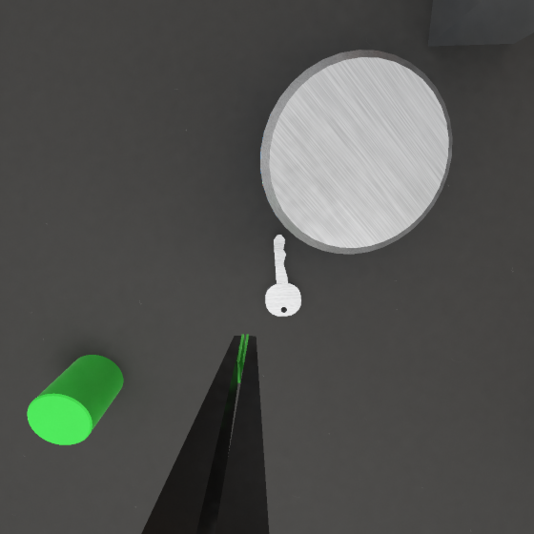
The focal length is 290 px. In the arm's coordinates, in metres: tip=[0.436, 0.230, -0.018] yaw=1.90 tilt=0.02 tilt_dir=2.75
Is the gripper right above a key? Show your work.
Key: pixel (282, 287)
Where the gripper would land: (252, 290)
Error right in the picture: about 0.018 m
Error up in the picture: about 0.003 m
Picture right, in the arm's axes = (cos(yaw), sin(yaw)) = (cos(1.90), sin(1.90)) = (-0.323, 0.946)
Picture up, in the arm's axes = (-sin(yaw), cos(yaw)) = (-0.946, -0.323)
Move = error right * picture right + error up * picture up = 0.018 * (-0.323, 0.946) + 0.003 * (-0.946, -0.323) = (-0.009, 0.016) m
Target = tip + move = (0.436, 0.230) + (-0.009, 0.016) = (0.427, 0.246) m
Distance to move = sqrt((-0.009)^2 + 0.016^2) = 0.018 m
Lined up (within 0.02 m)? 0.018 < 0.02, so yes
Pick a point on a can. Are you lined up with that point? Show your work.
Can: pixel (356, 152)
Where the gripper would land: (252, 290)
Error right in the picture: about 0.046 m
Error up in the picture: about 0.077 m
Picture right, in the arm's axes = (cos(yaw), sin(yaw)) = (cos(1.90), sin(1.90)) = (-0.323, 0.946)
Picture up, in the arm's axes = (-sin(yaw), cos(yaw)) = (-0.946, -0.323)
Move = error right * picture right + error up * picture up = 0.046 * (-0.323, 0.946) + 0.077 * (-0.946, -0.323) = (-0.088, 0.019) m
Target = tip + move = (0.436, 0.230) + (-0.088, 0.019) = (0.348, 0.249) m
Distance to move = sqrt((-0.088)^2 + 0.019^2) = 0.090 m
Lined up (within 0.02 m)? 0.090 >= 0.02, so no
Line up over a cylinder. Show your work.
Cylinder: pixel (75, 400)
Where the gripper would land: (252, 290)
Error right in the picture: about -0.096 m
Error up in the picture: about -0.051 m
Picture right, in the arm's axes = (cos(yaw), sin(yaw)) = (cos(1.90), sin(1.90)) = (-0.323, 0.946)
Picture up, in the arm's axes = (-sin(yaw), cos(yaw)) = (-0.946, -0.323)
Move = error right * picture right + error up * picture up = -0.096 * (-0.323, 0.946) + (-0.051) * (-0.946, -0.323) = (0.079, -0.074) m
Target = tip + move = (0.436, 0.230) + (0.079, -0.074) = (0.515, 0.156) m
Distance to move = sqrt(0.079^2 + (-0.074)^2) = 0.108 m
Lined up to begin with (within 0.02 m)? 0.108 >= 0.02, so no
